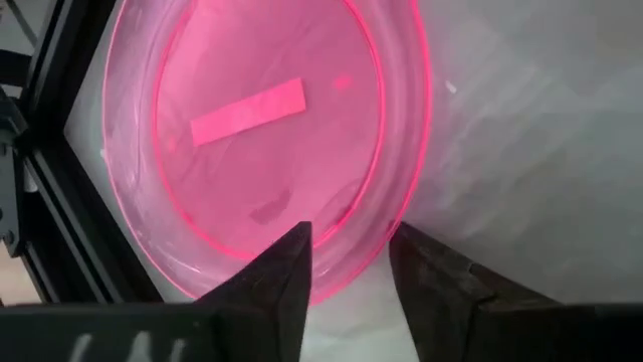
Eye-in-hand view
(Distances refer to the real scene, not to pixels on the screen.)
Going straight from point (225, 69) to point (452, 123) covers 3.7 in.
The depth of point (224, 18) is 5.3 in.
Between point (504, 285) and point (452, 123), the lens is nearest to point (504, 285).
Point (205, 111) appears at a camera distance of 5.6 in.
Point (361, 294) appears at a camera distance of 4.5 in.
